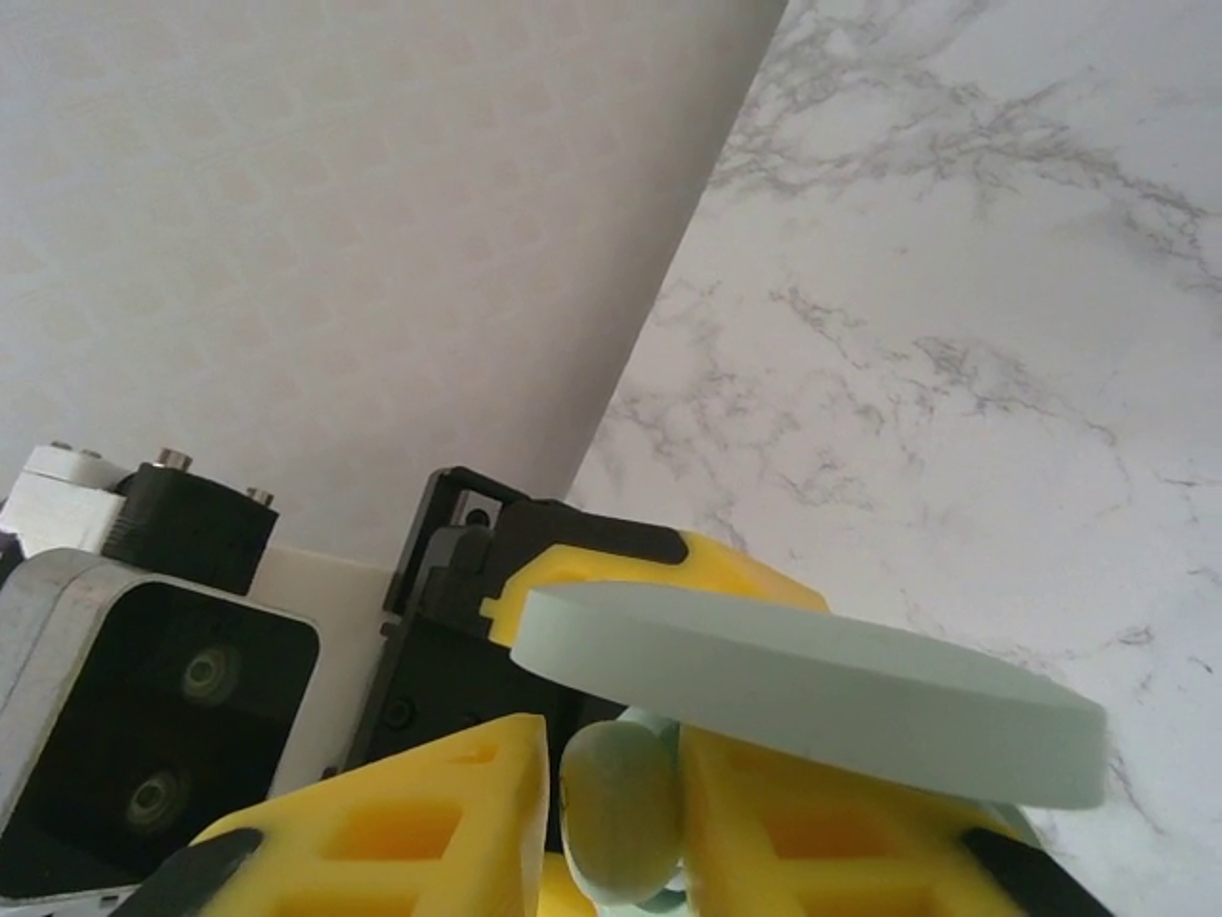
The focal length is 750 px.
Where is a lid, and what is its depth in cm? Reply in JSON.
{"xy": [842, 692], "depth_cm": 5.6}
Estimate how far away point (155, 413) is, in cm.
56.8
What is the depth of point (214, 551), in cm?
11.9
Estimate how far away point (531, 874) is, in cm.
8.1
